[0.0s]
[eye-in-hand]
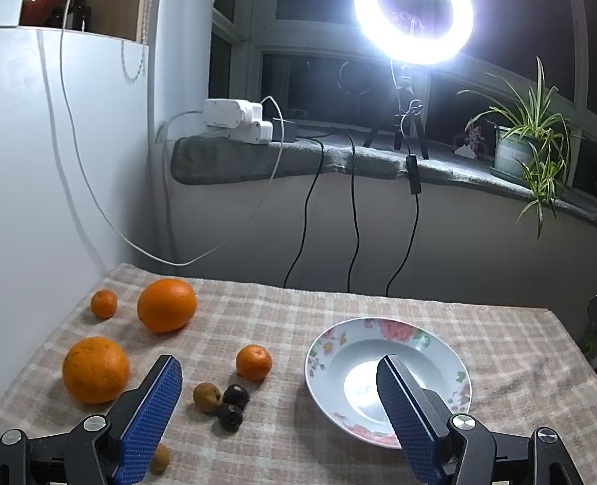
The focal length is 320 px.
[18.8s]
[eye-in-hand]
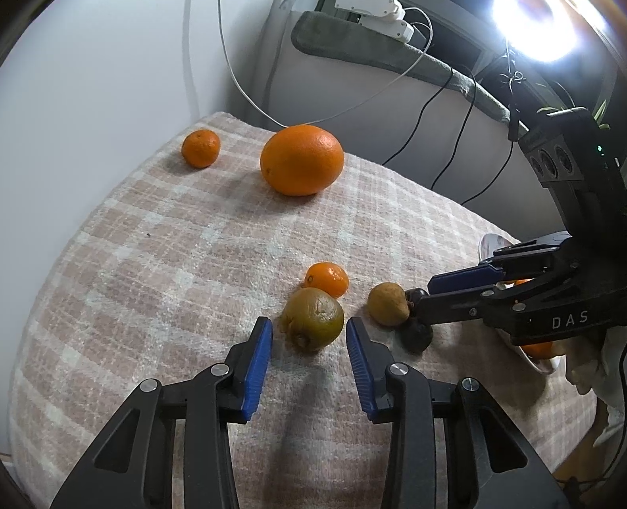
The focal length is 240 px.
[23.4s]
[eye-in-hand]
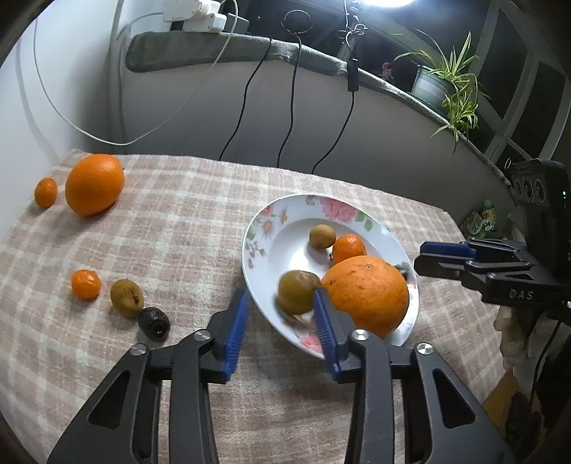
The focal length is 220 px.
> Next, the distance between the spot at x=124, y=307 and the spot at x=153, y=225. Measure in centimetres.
Best guess: 9.7 cm.
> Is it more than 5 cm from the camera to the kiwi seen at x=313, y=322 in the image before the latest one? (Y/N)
Y.
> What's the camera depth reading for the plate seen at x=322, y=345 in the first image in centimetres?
Depth: 32.2 cm.
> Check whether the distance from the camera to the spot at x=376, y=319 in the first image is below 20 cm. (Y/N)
N.
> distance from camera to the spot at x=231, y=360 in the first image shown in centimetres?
About 32.7 cm.
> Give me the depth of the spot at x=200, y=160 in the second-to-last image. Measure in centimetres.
It's about 19.8 cm away.
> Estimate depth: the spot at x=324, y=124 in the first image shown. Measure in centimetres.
Around 124.5 cm.
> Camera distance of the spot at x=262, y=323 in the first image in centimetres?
Maybe 39.1 cm.
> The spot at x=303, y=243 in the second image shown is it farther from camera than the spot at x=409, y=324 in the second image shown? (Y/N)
Y.
